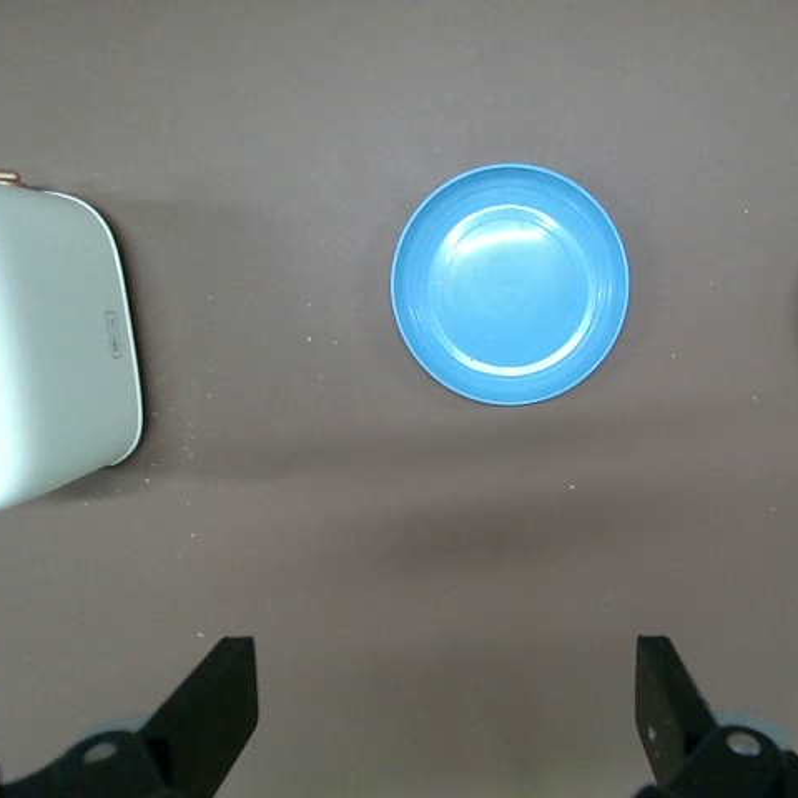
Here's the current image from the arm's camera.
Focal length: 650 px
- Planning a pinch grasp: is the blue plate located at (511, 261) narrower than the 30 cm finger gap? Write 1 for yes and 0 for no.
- 1
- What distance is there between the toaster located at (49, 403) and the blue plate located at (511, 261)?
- 36.1 cm.
